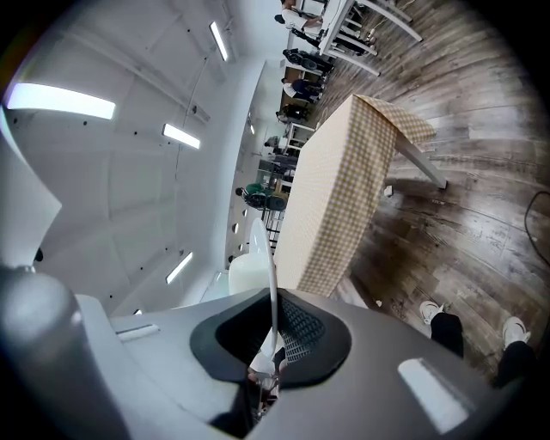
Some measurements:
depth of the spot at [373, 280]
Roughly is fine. Roughly 3 ft.
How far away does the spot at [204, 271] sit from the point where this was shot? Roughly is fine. Roughly 14 ft.
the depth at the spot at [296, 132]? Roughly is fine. Roughly 15 ft.
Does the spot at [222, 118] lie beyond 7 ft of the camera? Yes.
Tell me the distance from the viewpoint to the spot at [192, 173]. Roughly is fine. Roughly 12 ft.
